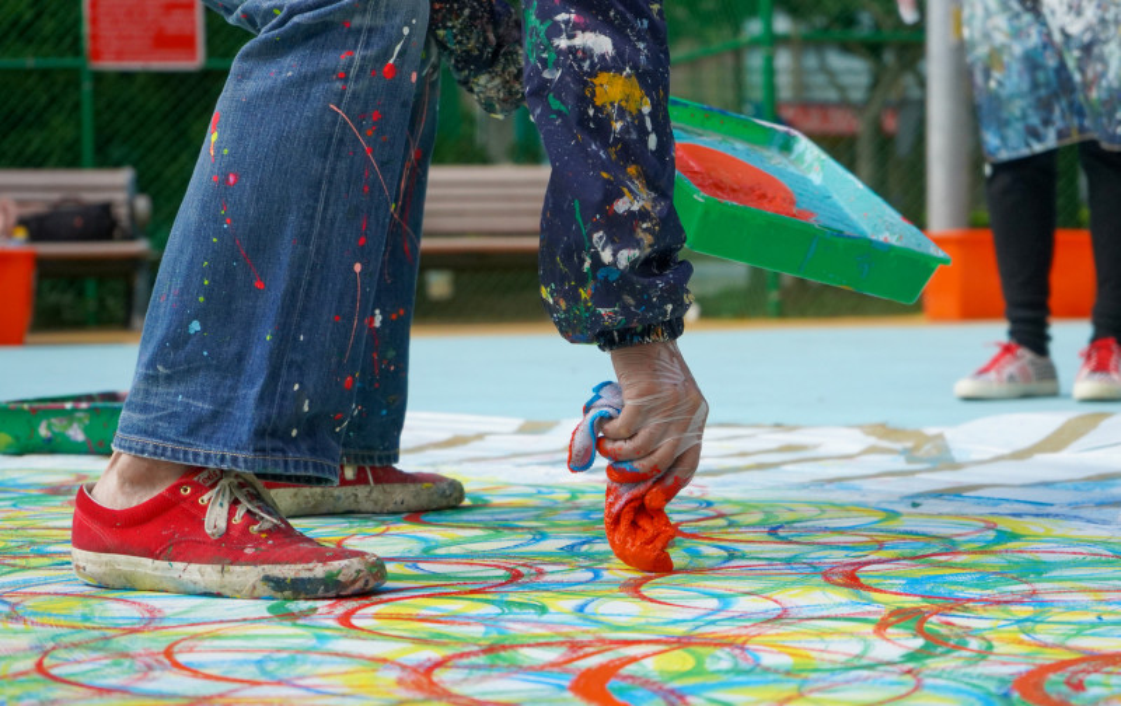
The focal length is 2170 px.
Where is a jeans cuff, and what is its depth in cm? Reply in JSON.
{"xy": [234, 461], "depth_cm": 176.5}
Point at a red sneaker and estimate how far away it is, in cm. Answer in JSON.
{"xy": [213, 544], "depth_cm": 177.5}
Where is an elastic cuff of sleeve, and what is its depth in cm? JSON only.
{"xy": [641, 335], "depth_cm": 182.3}
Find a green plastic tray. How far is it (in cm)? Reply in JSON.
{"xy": [821, 202], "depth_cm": 210.7}
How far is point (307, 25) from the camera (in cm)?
178.8
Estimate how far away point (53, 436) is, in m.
2.705
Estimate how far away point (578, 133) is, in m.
1.807
